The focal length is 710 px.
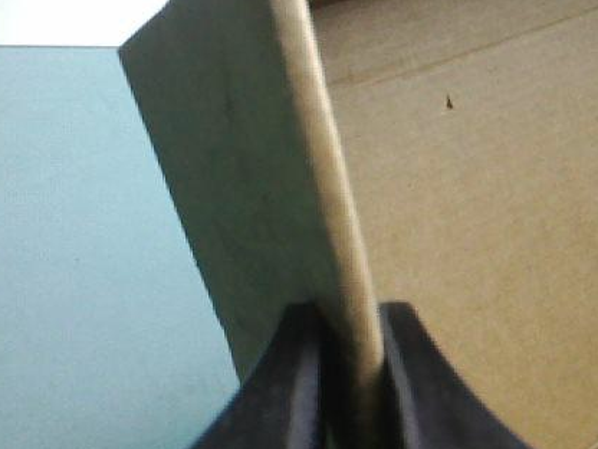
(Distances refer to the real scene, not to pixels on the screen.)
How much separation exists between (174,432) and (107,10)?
0.342 m

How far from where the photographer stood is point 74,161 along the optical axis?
476 millimetres

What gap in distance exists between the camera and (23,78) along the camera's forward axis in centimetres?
50.1

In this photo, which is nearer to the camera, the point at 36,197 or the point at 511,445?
the point at 511,445

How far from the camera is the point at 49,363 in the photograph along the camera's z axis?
0.395 metres

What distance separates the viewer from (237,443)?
0.079m

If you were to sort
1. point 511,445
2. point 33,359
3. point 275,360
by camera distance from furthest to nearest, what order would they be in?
point 33,359 > point 275,360 > point 511,445

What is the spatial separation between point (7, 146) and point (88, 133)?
5.2 cm

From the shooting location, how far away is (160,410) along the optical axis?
40.2 centimetres

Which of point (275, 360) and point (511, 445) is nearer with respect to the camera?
point (511, 445)

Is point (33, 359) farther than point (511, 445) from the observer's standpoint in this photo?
Yes

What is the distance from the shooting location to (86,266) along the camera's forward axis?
435 mm

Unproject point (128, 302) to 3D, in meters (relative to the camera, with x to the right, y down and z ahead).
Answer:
(-0.099, 0.045, 0.432)

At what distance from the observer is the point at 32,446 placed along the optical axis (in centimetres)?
36.9

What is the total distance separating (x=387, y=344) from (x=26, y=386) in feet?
1.072

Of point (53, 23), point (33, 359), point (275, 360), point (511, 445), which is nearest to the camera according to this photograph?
point (511, 445)

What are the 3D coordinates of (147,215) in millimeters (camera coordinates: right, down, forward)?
(-98, -7, 472)

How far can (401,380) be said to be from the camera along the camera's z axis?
0.298 ft

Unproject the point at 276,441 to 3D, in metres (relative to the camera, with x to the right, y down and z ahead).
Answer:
(-0.002, 0.023, 0.079)

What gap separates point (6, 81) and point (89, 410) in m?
0.239

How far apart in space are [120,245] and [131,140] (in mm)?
89

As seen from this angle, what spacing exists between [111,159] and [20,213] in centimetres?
7.3

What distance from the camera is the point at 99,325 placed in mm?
417
